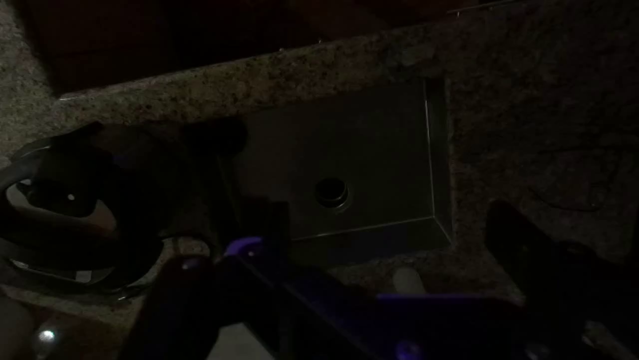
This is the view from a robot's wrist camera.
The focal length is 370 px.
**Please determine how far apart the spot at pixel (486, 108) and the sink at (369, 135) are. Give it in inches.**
Somewhere around 10.3 inches.

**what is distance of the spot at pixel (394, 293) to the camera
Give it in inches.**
Somewhere near 34.3 inches.

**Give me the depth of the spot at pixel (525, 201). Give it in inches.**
It's roughly 30.8 inches from the lens.

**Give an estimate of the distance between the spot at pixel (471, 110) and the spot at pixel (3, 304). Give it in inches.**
That's roughly 44.0 inches.

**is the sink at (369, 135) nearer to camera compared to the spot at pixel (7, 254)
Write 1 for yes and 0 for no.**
0

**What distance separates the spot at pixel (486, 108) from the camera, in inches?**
27.6 inches or so.

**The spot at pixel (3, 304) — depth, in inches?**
About 33.6 inches from the camera.

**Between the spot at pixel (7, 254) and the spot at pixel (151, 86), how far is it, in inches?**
Straight line: 13.6 inches.

